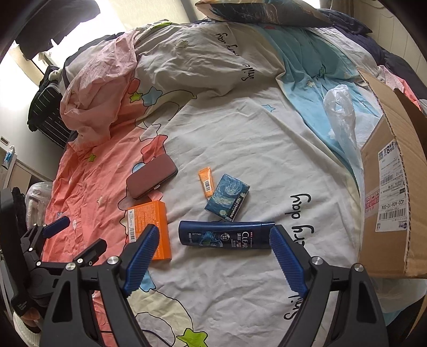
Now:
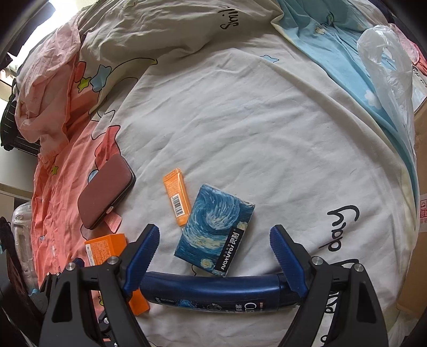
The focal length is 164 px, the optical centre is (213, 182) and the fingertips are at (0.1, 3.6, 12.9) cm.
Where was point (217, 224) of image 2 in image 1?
[230, 192]
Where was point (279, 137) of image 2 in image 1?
[266, 156]
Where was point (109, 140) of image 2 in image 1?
[158, 143]
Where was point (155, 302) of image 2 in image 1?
[185, 241]
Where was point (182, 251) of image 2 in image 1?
[210, 205]
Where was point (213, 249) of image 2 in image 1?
[227, 205]
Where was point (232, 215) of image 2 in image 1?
[238, 189]
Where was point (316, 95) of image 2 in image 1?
[291, 134]
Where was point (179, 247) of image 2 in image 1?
[208, 203]
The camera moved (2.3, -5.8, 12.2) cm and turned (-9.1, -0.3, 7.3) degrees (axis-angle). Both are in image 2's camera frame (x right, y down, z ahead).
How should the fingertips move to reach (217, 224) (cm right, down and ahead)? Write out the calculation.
Match in image 1: (230, 192)
Lens distortion: small
With the camera's turn undone = (230, 192) rotated by (9.1, 0.3, -7.3) degrees = (230, 164)
Parallax in y = 164 − 224 = -60 px
Pixels from centre = 164 − 182 = -18 px
Depth = (focal length × move down − pixels from centre × move ahead) / parallax = (164 × (-5.8) − (-18) × 12.2) / (-60) = (-951.2 − (-219.6)) / (-60) = -731.6 / (-60) = 12.2 cm
Right of the camera = (x − centre x) × depth / focal length = (217 − 213) × 12.2 / 164 = 0.3 cm
Down from the camera = (y − centre y) × depth / focal length = (224 − 182) × 12.2 / 164 = 3.1 cm
From the fingertips = (right, down, depth) − fingertips = (0.3, 3.1, 12.2) − (0.1, 3.6, 12.9) = (0.2, -0.5, -0.7) cm
Would the fingertips close on that exact spot? yes
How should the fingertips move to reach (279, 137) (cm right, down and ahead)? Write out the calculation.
Match in image 1: (266, 156)
Lens distortion: too large to triangulate
Depth by eye ≈ 14.4 cm
Right of the camera ≈ 6.2 cm
Down from the camera ≈ -4.3 cm
From the fingertips = (right, down, depth) − fingertips = (6.2, -4.3, 14.4) − (0.1, 3.6, 12.9) = (6.1, -7.9, 1.5) cm
Would the fingertips close on that exact spot? no
